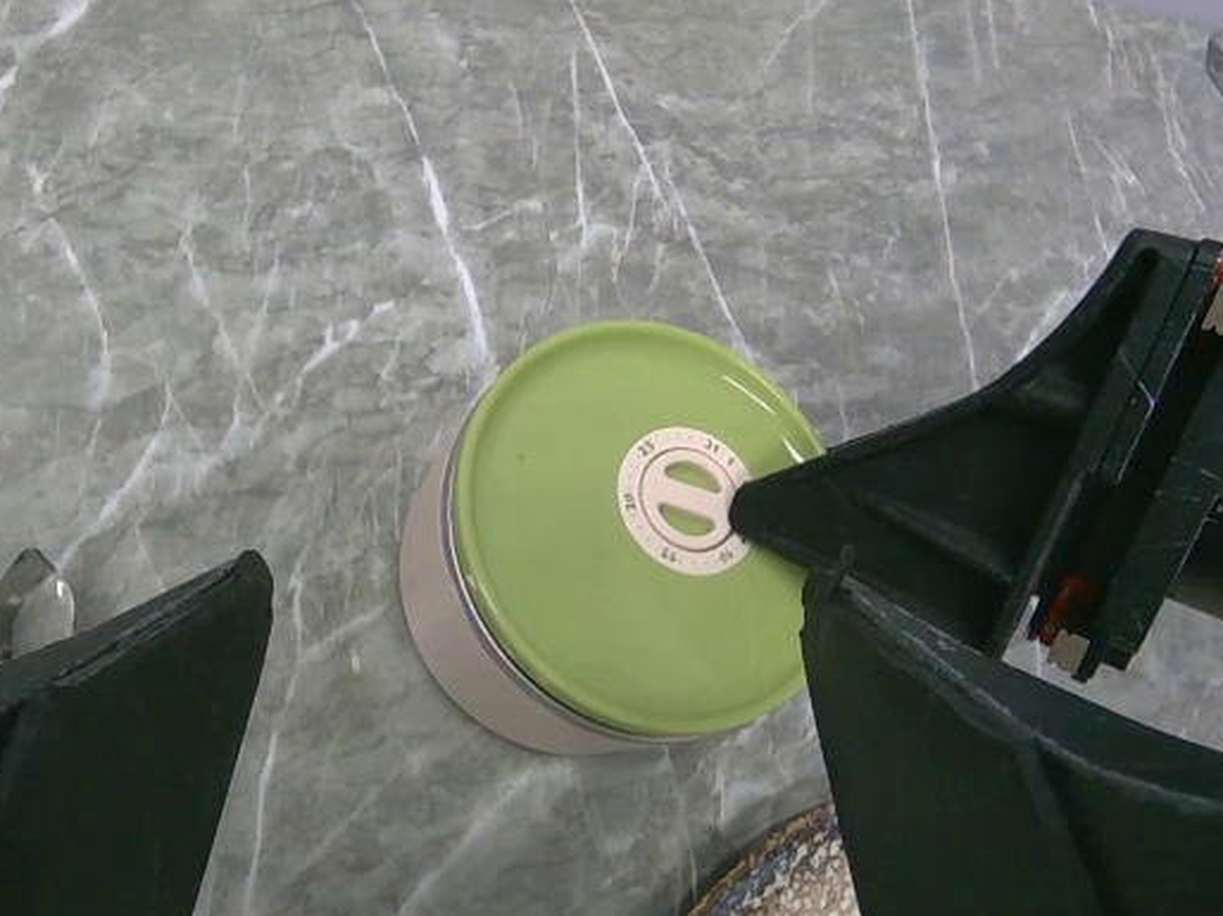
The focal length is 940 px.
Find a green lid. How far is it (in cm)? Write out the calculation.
Position in the image: (607, 450)
Opposite edges: (617, 726), (646, 325)
Apparent size = √((646 − 617)² + (726 − 325)²) = 402 px
True size ≈ 11.2 cm
Distance from the camera = focal length × true size / apparent size = 940 × 11.2 / 402 = 26.2 cm
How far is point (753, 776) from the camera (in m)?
0.32
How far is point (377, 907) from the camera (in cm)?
25.7
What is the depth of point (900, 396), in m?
0.41
